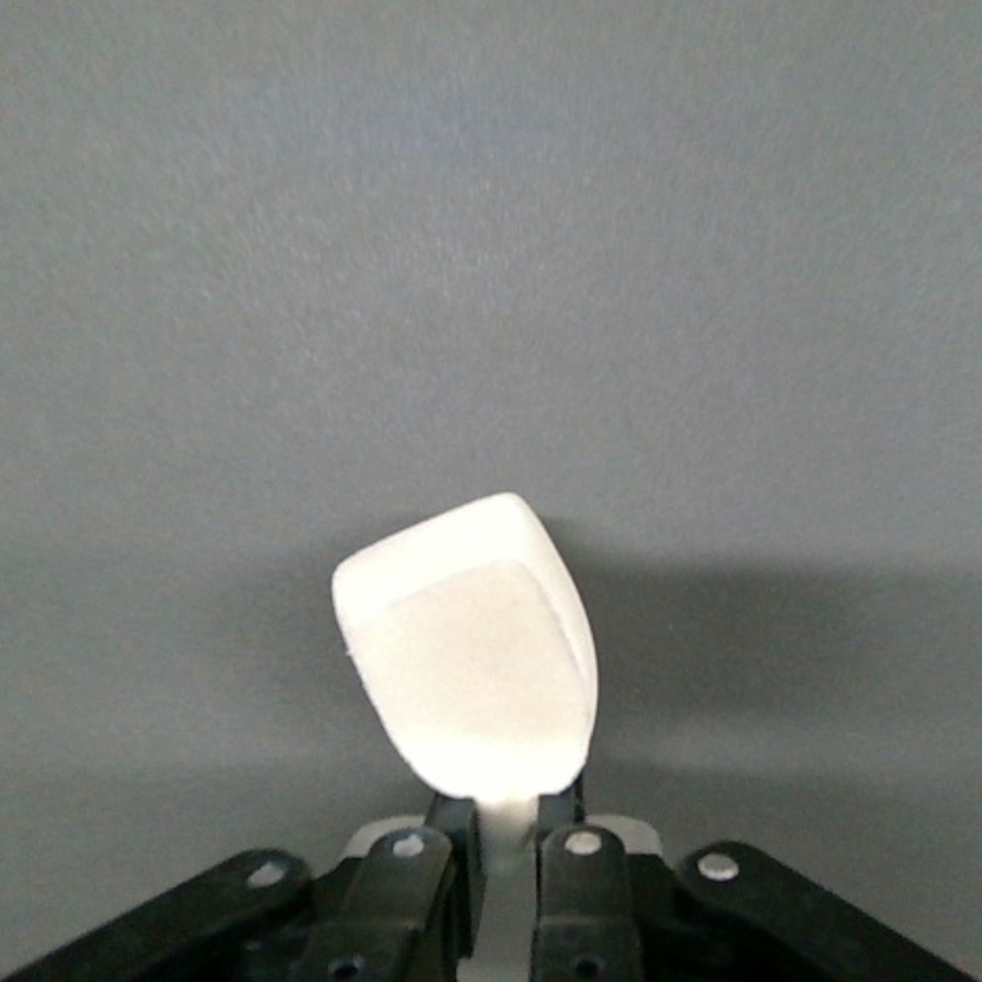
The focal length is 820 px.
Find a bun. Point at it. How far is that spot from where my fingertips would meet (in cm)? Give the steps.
Where the fingertips would meet: at (518, 821), depth: about 16.4 cm
Bun: at (469, 644), depth: about 13.6 cm
Ahead = object depth - fingertip depth = 13.6 - 16.4 = -2.8 cm
Right of the fingertips: about -0.6 cm
Down from the fingertips: about -4.0 cm
Total distance = sqrt(ahead^2 + right^2 + down^2) = sqrt((-2.8)^2 + (-0.6)^2 + (-4.0)^2) = 4.9 cm
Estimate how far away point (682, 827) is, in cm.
17.8
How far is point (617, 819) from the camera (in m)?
0.151
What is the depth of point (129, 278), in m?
0.162
